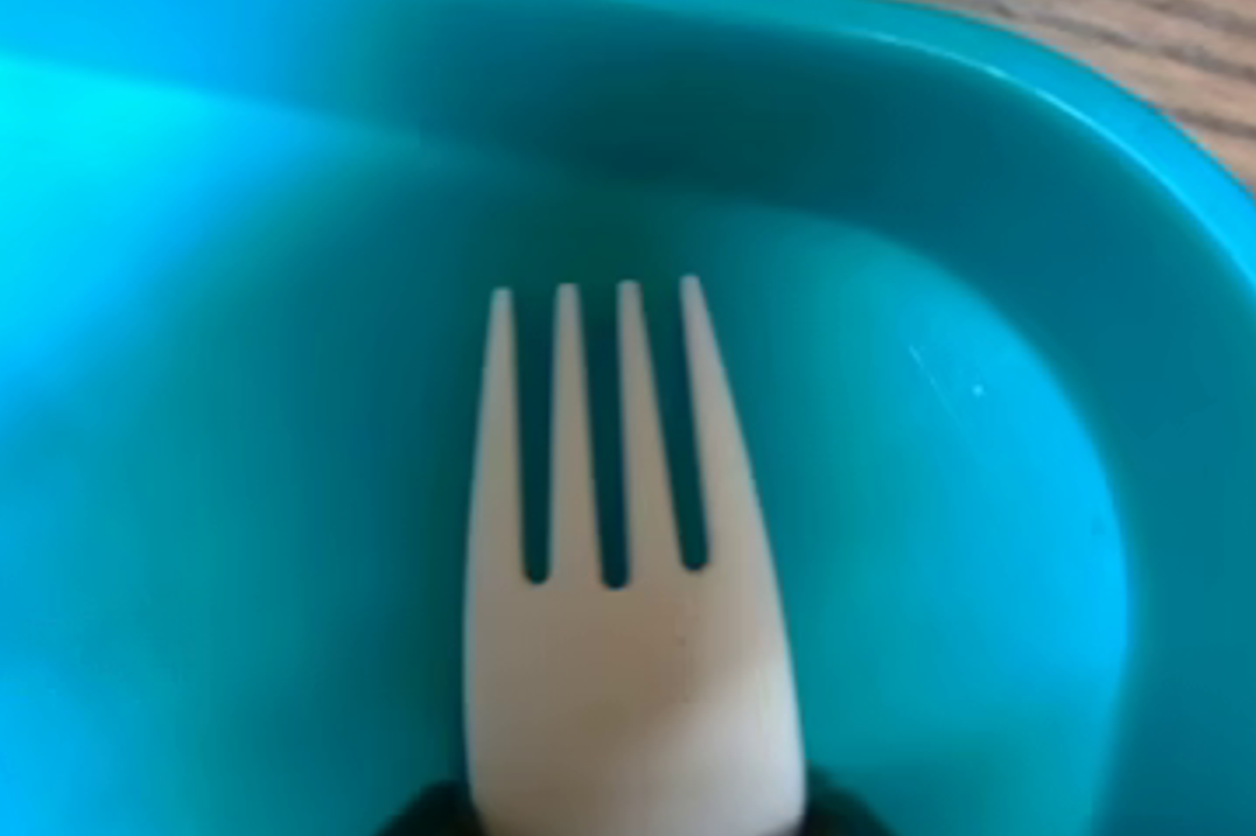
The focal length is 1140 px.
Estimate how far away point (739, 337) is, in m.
0.09
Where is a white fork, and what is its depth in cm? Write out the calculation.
Position in the image: (631, 701)
Edges: (467, 687), (789, 668)
Size in pixels = sqrt((789 - 467)^2 + (687 - 668)^2) = 323 px
Physical size ≈ 2.4 cm
Depth = focal length * physical size / size in pixels = 1140 * 2.4 / 323 = 8.5 cm
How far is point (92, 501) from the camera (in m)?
0.10
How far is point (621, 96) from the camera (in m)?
0.09
